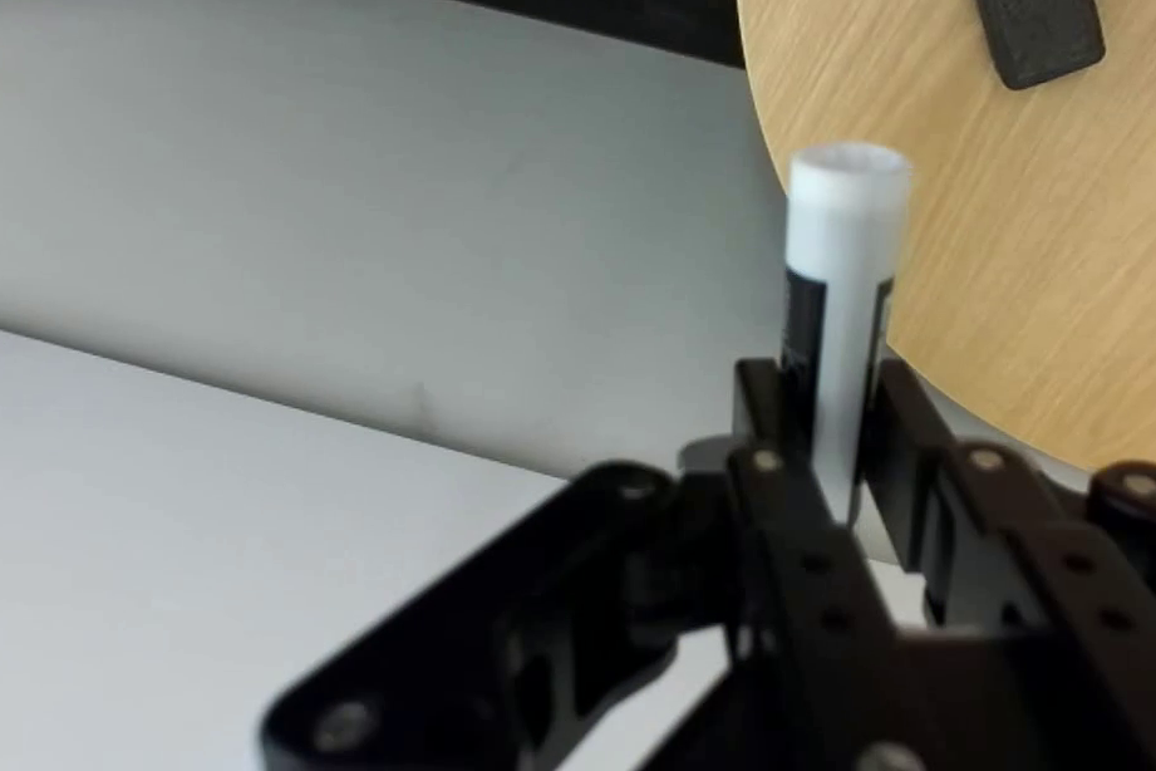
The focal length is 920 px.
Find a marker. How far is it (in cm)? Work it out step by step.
Position in the image: (849, 176)
Edge pixels: (786, 321), (883, 338)
Size in the image = sqrt((883 - 786)^2 + (338 - 321)^2) = 98 px
Actual size: about 1.6 cm
Depth = focal length * actual size / size in the image = 920 * 1.6 / 98 = 15.0 cm
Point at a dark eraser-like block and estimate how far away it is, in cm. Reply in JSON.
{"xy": [1049, 50], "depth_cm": 45.6}
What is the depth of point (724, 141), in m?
1.019
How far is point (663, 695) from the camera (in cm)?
47.1
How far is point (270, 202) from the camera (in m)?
0.766
